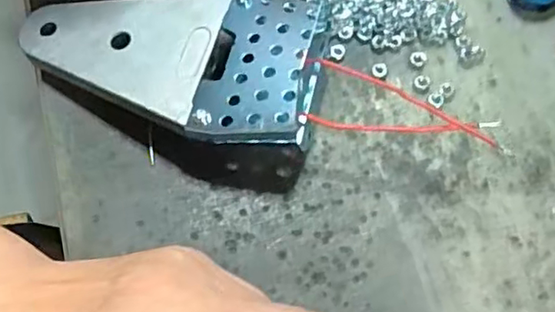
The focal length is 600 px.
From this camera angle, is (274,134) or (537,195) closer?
(274,134)

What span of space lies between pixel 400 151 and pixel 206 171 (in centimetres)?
8.3

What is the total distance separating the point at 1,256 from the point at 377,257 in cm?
13.9

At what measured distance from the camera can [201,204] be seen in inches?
9.64

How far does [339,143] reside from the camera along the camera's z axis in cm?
26.0

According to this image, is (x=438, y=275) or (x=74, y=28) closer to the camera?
(x=438, y=275)

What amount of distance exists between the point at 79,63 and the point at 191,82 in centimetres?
5.3

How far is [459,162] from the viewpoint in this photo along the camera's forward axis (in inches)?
10.23

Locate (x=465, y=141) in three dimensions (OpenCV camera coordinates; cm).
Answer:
(8.0, -0.6, 26.5)

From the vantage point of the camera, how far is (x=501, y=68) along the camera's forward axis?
0.932ft

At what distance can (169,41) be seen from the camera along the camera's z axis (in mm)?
254

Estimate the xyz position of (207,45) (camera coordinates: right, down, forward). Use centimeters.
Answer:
(-3.0, -4.6, 25.2)

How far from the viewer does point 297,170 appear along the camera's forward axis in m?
0.26

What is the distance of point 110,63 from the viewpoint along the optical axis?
0.25 meters

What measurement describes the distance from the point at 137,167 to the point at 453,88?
14.3cm

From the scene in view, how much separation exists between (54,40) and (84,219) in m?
0.08

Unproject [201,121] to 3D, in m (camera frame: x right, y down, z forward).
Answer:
(-0.030, -0.013, 0.233)

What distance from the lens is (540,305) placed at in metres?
0.24

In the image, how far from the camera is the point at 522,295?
9.29 inches

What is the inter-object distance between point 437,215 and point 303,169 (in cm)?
5.7

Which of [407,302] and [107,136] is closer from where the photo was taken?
[407,302]
